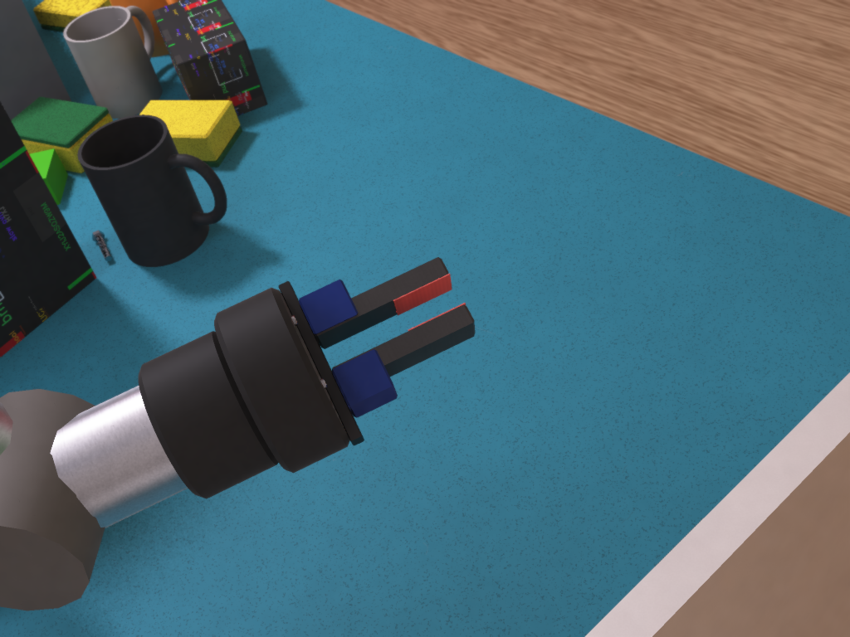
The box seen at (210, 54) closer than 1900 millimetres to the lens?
yes
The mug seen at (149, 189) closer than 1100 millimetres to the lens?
yes
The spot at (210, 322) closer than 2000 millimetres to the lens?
yes
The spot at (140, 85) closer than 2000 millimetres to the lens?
yes
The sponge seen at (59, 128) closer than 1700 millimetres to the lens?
yes
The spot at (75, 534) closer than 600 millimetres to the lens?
yes
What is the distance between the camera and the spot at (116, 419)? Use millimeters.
480
